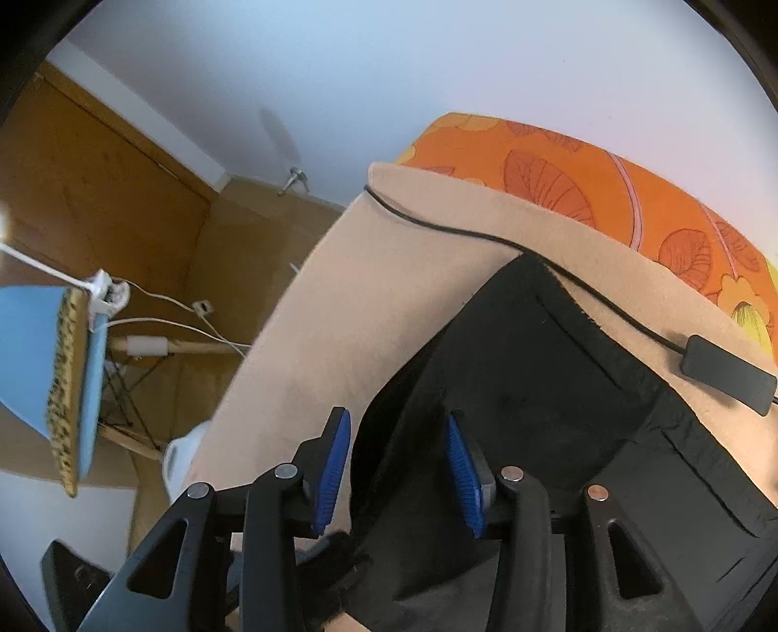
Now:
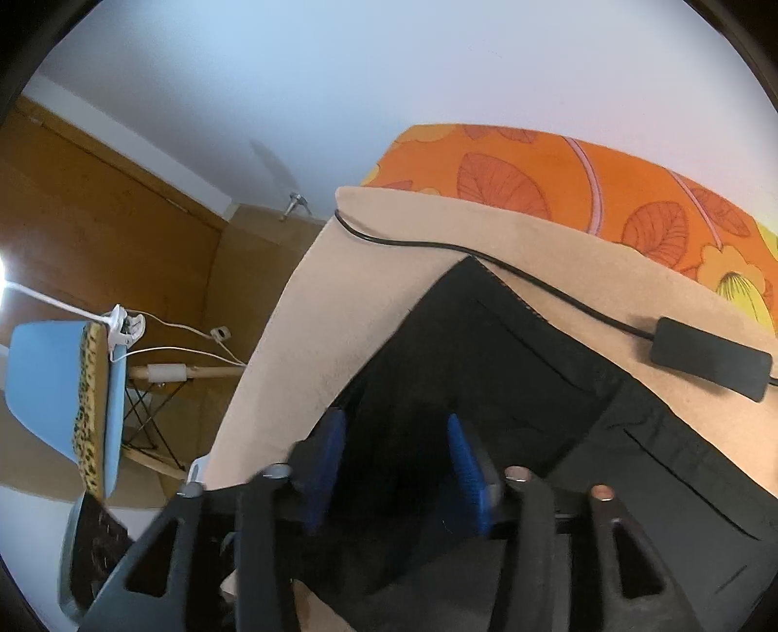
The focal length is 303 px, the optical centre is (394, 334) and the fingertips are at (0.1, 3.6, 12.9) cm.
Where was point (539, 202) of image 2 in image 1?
[586, 210]
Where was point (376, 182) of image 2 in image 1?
[413, 162]
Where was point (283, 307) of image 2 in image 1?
[301, 285]
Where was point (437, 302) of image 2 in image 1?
[493, 296]
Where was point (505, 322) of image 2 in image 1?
[562, 323]
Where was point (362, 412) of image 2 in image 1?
[412, 402]
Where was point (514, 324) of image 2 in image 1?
[569, 326]
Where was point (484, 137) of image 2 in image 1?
[529, 137]
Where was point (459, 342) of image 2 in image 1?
[517, 339]
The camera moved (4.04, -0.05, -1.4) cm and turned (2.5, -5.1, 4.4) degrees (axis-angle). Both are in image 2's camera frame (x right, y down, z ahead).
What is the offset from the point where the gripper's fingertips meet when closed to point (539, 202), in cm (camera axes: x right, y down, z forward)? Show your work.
Match in image 1: (586, 210)
Lens distortion: too large to triangulate
Estimated depth ≈ 16.3 cm
Right of the camera ≈ 9.2 cm
Down from the camera ≈ -8.4 cm
From the fingertips = (right, down, depth) - fingertips = (9.2, -8.4, 16.3) - (0.1, 3.6, 12.9) = (9.1, -12.0, 3.4) cm
Between the fingers? no
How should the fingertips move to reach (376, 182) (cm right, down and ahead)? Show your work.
Match in image 1: (413, 162)
Lens distortion: significant, but it mostly cancels in the depth
With the camera's turn undone = (413, 162) rotated by (-2.5, 5.1, -4.4) degrees = (427, 176)
Disparity in x = 427 - 376 = 51 px
Pixels from centre = 427 - 394 = 33 px
Depth = (focal length × move right - pixels from centre × move ahead) / disparity = (303 × 4.04 - 33 × (-1.4)) / 51 = (1224.12 - (-46.2)) / 51 = 1270.32 / 51 = 24.9 cm
Right of the camera ≈ -1.7 cm
Down from the camera ≈ -13.8 cm
From the fingertips = (right, down, depth) - fingertips = (-1.7, -13.8, 24.9) - (0.1, 3.6, 12.9) = (-1.8, -17.4, 12.0) cm
Between the fingers? no
